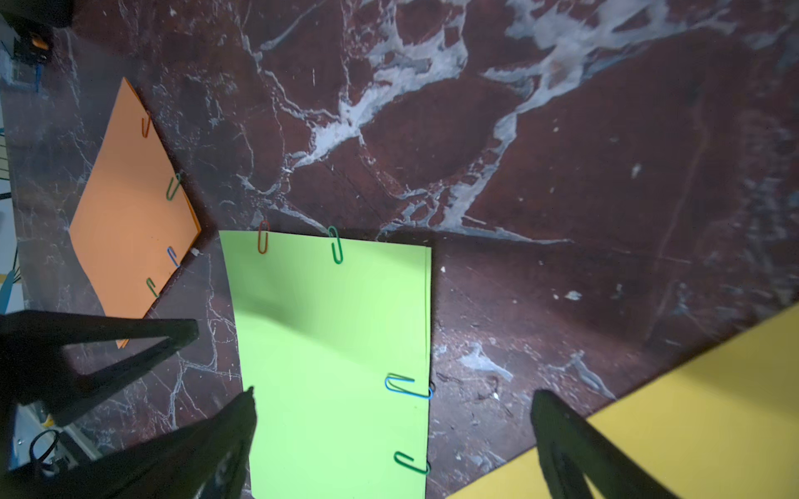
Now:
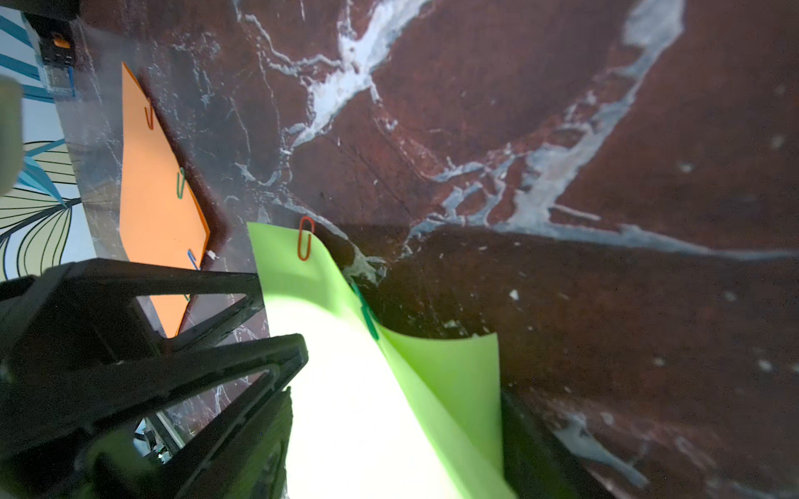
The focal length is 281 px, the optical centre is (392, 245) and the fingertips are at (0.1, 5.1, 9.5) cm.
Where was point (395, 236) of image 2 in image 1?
[369, 233]
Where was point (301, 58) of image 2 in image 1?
[308, 108]
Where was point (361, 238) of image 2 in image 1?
[343, 235]
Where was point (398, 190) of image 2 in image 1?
[373, 203]
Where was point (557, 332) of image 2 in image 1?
[466, 290]
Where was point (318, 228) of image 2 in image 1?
[309, 228]
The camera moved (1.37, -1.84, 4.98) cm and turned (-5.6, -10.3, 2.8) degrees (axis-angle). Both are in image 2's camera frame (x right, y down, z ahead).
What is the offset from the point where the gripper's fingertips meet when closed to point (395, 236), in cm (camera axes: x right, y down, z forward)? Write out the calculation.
In image 1: (369, 233)
Lens distortion: small
Without the rotation = (369, 233) rotated by (5.6, 10.3, -2.8) degrees = (418, 205)
Parallax in y = 205 - 236 = -31 px
Pixels from centre = 205 - 245 = -40 px
Depth = (focal length * move down - pixels from centre * move ahead) / parallax = (281 * (-1.84) - (-40) * 4.98) / (-31) = (-517.04 - (-199.2)) / (-31) = -317.84 / (-31) = 10.3 cm
Right of the camera = (x - centre x) * depth / focal length = (395 - 392) * 10.3 / 281 = 0.1 cm
Down from the camera = (y - centre y) * depth / focal length = (236 - 245) * 10.3 / 281 = -0.3 cm
Offset = (right, down, depth) - fingertips = (0.1, -0.3, 10.3) - (0.1, 5.1, 9.5) = (0.0, -5.4, 0.8) cm
Between the fingers? no
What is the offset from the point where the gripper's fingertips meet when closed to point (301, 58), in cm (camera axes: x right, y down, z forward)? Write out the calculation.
In image 1: (308, 108)
Lens distortion: small
Without the rotation = (308, 108) rotated by (5.6, 10.3, -2.8) degrees = (351, 82)
Parallax in x = 351 - 301 = 50 px
Pixels from centre = 351 - 392 = -41 px
Depth = (focal length * move right - pixels from centre * move ahead) / parallax = (281 * 1.37 - (-41) * 4.98) / 50 = (384.97 - (-204.18)) / 50 = 589.15 / 50 = 11.8 cm
Right of the camera ~ -3.8 cm
Down from the camera ~ -7.4 cm
Offset = (right, down, depth) - fingertips = (-3.8, -7.4, 11.8) - (0.1, 5.1, 9.5) = (-3.9, -12.5, 2.3) cm
Between the fingers? no
